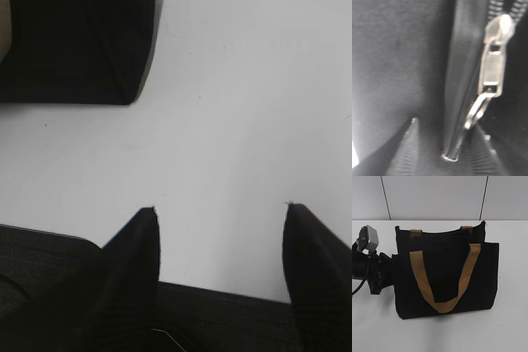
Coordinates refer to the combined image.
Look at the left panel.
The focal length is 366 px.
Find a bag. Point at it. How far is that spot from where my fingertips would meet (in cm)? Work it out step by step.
Where the fingertips would meet: pixel (222, 235), depth ≈ 12.1 cm
Bag: pixel (75, 45), depth ≈ 30.0 cm
Forward = object depth - fingertip depth = 30.0 - 12.1 = 17.9 cm
Right of the fingertips ≈ -12.1 cm
Down from the fingertips ≈ -11.7 cm
Total distance = sqrt(forward^2 + right^2 + down^2) = sqrt(17.9^2 + (-12.1)^2 + (-11.7)^2) = 24.6 cm
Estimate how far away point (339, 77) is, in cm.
36.5
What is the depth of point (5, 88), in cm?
33.8
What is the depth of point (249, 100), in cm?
35.9
